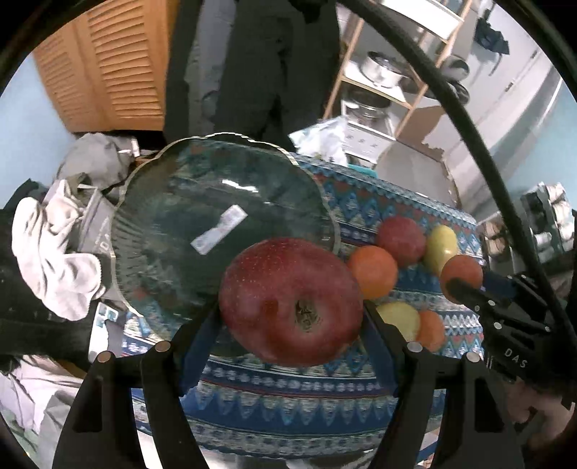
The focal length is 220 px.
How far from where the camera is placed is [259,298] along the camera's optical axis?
84 millimetres

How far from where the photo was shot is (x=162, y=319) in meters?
0.205

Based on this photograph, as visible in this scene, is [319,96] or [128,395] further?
[319,96]

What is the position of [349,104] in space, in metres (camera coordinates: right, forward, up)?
(0.252, 0.735, 0.556)

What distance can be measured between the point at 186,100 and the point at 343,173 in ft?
1.641

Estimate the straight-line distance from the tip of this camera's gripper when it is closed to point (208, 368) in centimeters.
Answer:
15.6

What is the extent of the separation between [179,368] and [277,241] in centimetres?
7.1

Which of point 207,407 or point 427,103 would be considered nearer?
point 207,407

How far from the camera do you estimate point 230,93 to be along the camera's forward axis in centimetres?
44.8

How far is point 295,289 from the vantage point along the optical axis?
8.6 cm

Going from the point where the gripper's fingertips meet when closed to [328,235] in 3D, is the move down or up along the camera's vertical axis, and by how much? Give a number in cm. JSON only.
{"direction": "up", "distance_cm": 4.4}

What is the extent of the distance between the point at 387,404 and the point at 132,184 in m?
0.411

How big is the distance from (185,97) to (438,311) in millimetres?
765

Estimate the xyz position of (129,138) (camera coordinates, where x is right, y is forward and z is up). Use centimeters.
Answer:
(-77.2, 78.9, 51.2)

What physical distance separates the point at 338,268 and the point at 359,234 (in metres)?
0.223

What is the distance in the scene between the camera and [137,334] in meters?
0.189

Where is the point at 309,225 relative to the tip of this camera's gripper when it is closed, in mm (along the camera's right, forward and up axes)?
(28, 137, 56)

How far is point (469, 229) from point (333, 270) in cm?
42.9

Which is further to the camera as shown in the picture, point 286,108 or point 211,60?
point 286,108

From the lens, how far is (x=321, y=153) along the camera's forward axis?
0.644 meters

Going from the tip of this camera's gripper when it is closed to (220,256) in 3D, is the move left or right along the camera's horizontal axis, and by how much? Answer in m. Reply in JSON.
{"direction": "left", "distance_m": 0.078}

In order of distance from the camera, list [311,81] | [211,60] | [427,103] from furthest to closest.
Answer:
1. [427,103]
2. [311,81]
3. [211,60]

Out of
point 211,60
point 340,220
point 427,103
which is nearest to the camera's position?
point 340,220

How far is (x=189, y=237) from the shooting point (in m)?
0.245

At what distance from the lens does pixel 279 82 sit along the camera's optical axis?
1.520 feet

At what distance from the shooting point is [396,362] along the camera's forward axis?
0.066 meters

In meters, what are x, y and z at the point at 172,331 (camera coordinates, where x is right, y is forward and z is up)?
(-0.125, 0.206, -0.096)
